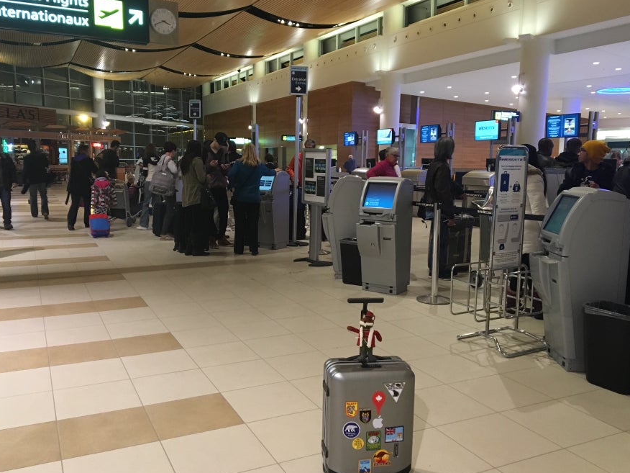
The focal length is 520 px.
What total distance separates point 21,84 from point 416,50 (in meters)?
19.7

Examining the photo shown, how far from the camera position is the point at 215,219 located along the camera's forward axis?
8.92m

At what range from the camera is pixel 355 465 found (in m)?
2.13

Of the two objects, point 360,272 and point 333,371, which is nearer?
point 333,371

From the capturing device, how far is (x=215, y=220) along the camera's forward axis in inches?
352

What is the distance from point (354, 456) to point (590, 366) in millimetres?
1938

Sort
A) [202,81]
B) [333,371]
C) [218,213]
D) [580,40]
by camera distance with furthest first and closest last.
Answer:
[202,81] → [580,40] → [218,213] → [333,371]

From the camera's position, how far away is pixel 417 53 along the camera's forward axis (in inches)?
598

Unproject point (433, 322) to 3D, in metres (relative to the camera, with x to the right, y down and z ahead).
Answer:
(1.04, 0.76, 4.54)

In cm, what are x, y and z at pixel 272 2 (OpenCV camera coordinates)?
(-113, -629, 1400)

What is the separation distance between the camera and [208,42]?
18971 millimetres

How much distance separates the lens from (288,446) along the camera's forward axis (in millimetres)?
2484

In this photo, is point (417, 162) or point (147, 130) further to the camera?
point (147, 130)

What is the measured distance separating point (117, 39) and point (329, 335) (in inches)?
173

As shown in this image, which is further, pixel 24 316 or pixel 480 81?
pixel 480 81

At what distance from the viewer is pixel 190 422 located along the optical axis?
8.83ft

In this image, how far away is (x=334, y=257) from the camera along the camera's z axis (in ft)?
20.1

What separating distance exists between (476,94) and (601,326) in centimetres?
1846

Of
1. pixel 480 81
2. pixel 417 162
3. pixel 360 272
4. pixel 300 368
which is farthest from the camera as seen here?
pixel 417 162

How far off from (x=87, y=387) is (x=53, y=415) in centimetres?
37

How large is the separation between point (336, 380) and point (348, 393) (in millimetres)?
70

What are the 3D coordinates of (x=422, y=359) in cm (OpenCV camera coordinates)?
(76, 87, 366)

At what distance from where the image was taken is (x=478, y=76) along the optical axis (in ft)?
53.1
